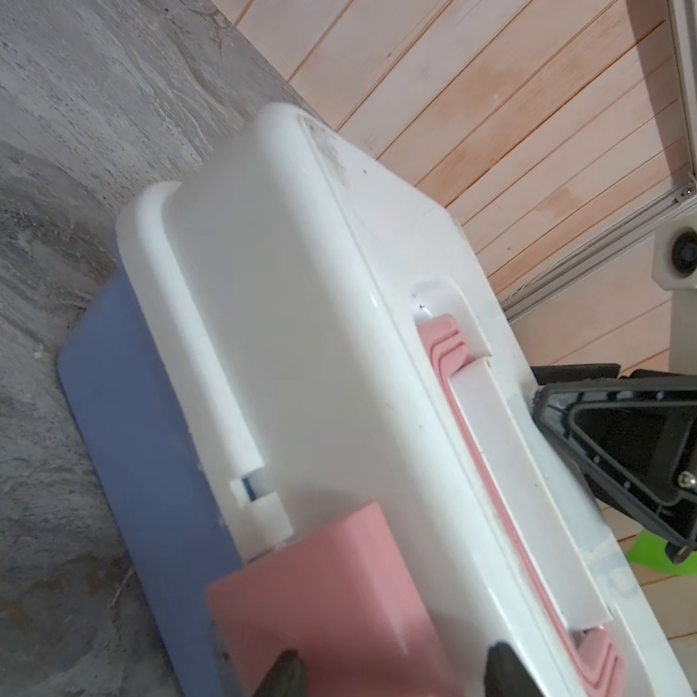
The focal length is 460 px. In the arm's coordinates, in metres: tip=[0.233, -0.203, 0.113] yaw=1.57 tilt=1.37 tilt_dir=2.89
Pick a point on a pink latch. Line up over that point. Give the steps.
Pink latch: pixel (342, 625)
Where the gripper would land: (391, 674)
Error right in the picture ≈ -0.011 m
Error up in the picture ≈ 0.007 m
Picture right, in the arm's axes = (cos(yaw), sin(yaw)) = (cos(1.57), sin(1.57)) = (0.001, 1.000)
Picture up, in the arm's axes = (-sin(yaw), cos(yaw)) = (-1.000, 0.001)
Move = error right × picture right + error up × picture up = -0.011 × (0.001, 1.000) + 0.007 × (-1.000, 0.001) = (-0.007, -0.011) m
Goal = tip + move = (0.233, -0.203) + (-0.007, -0.011) = (0.226, -0.214) m
Distance to move = √((-0.007)² + (-0.011)²) = 0.013 m
Lined up to begin with (within 0.02 m)? 0.013 < 0.02, so yes
